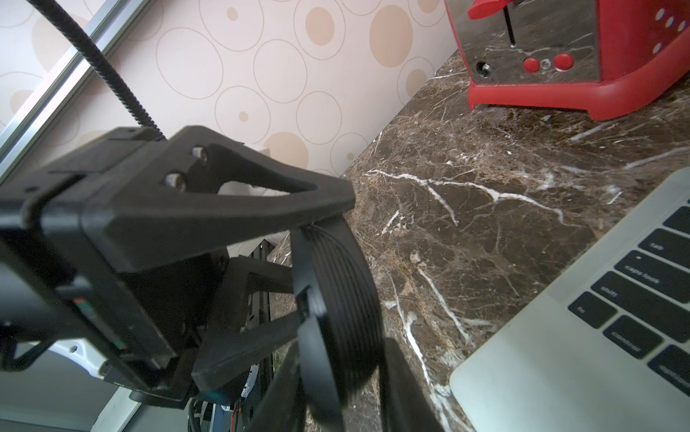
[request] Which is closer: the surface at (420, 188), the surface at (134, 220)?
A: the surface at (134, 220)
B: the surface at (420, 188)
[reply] A
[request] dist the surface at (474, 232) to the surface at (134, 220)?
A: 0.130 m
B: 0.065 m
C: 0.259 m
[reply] C
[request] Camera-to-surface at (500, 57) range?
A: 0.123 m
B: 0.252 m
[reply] B
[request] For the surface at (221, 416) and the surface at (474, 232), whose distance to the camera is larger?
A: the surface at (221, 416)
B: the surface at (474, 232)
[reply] A
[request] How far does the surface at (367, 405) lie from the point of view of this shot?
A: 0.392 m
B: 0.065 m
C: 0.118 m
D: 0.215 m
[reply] D
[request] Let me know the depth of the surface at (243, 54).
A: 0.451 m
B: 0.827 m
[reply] A
